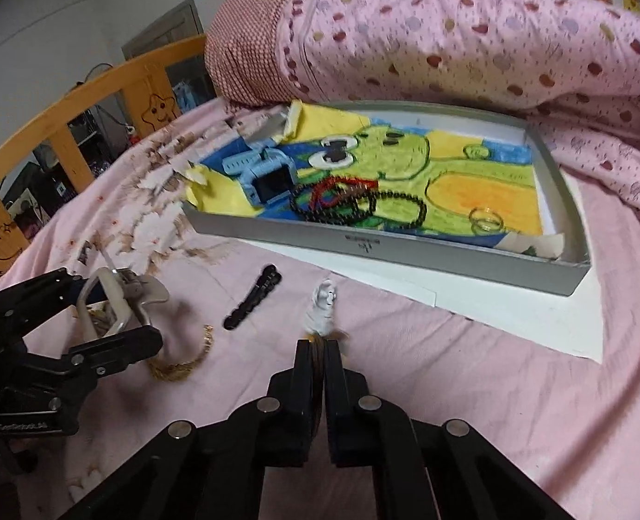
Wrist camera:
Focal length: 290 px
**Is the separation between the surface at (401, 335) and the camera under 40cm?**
yes

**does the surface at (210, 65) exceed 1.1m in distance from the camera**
no

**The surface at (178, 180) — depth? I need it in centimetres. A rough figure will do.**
Depth: 34cm.

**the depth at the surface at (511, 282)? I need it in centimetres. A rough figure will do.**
16cm or so.

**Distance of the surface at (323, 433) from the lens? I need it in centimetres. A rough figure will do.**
It's roughly 13cm from the lens.

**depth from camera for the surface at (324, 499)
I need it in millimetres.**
103mm, roughly.

